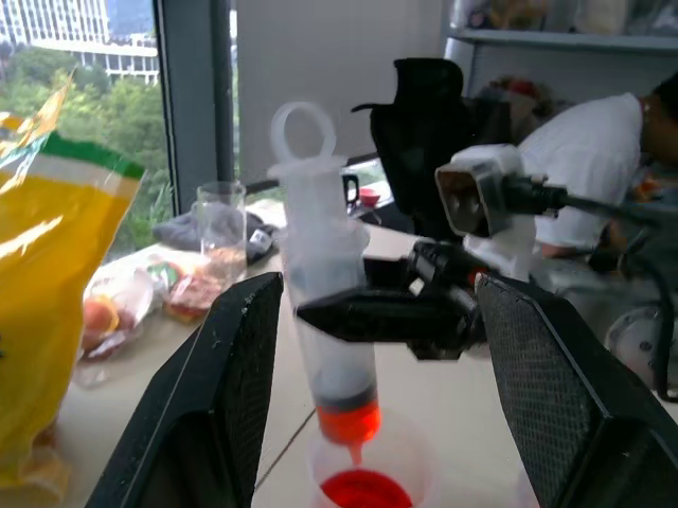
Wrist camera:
> What is the distance between the camera and the little red liquid near [346, 420]? Answer in a sentence. (Use 'missing' if it's out of view.)
The little red liquid near [346, 420] appears at a camera distance of 22.3 centimetres.
> Not the pixel distance, the real one: how far is the white shirt near [593, 159] from the surface at [153, 34]? Answer in a sentence. (Use 'missing' if it's out of view.)
In the real scene, the white shirt near [593, 159] and the surface at [153, 34] are separated by 103.2 centimetres, point to point.
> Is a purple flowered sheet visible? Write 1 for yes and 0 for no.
0
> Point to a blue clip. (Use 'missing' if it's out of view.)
missing
